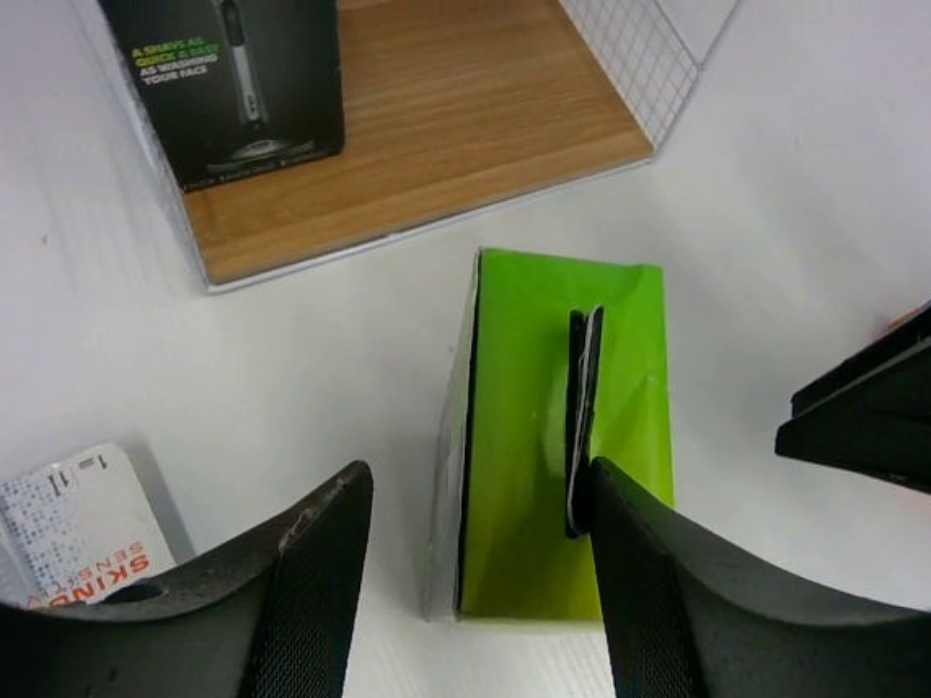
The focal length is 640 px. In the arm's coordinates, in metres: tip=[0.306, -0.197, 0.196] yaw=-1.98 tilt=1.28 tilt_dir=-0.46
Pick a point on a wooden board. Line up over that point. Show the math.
Wooden board: at (480, 101)
Going straight down, the gripper lands at: (470, 481)
Gap right in the picture ≈ 0.026 m
Gap up in the picture ≈ 0.294 m
Picture right, in the arm's axes = (cos(yaw), sin(yaw)) = (cos(-1.98), sin(-1.98)) = (-0.398, -0.917)
Picture up, in the arm's axes = (-sin(yaw), cos(yaw)) = (0.917, -0.398)
Move = gap right · picture right + gap up · picture up = 0.026 · (-0.398, -0.917) + 0.294 · (0.917, -0.398) = (0.259, -0.141) m
New position = tip + move = (0.306, -0.197) + (0.259, -0.141) = (0.565, -0.338) m
Distance to move = √(0.259² + (-0.141)²) = 0.295 m
Already lined up (within 0.02 m)? 0.295 ≥ 0.02, so no
